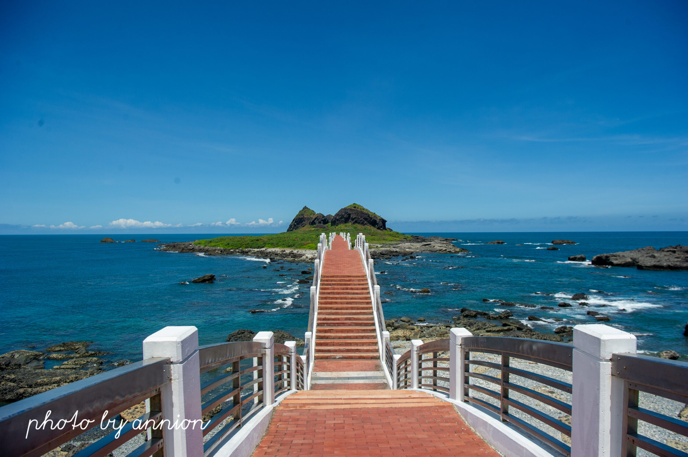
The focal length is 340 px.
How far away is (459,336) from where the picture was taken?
5066mm

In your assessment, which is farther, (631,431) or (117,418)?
(117,418)

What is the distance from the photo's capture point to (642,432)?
389 inches

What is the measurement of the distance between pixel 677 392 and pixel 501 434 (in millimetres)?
2345

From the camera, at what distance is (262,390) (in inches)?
205

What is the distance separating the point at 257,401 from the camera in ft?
17.1

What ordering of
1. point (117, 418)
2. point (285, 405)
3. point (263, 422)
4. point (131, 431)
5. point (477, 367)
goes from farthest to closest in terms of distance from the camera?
point (477, 367)
point (117, 418)
point (285, 405)
point (263, 422)
point (131, 431)

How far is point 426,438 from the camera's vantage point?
443 cm

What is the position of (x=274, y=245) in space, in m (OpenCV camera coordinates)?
(-15.78, 3.91, 78.31)

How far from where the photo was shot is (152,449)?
90.0 inches

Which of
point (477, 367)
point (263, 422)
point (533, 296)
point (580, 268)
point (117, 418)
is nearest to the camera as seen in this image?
point (263, 422)

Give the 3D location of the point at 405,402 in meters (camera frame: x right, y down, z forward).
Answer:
(1.07, 3.01, 5.96)

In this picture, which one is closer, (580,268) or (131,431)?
(131,431)

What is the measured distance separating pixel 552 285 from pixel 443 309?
62.5ft

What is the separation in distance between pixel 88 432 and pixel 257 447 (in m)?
11.7

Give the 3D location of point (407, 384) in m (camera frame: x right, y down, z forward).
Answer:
(1.72, 4.21, 9.29)

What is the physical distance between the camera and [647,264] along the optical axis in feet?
175

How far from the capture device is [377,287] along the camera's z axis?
48.5 ft

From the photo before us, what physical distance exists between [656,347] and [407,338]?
1352 centimetres

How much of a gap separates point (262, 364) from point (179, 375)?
2935mm

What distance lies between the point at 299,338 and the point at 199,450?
1837cm

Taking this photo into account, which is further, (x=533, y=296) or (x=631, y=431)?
(x=533, y=296)

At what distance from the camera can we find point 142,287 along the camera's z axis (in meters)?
39.3
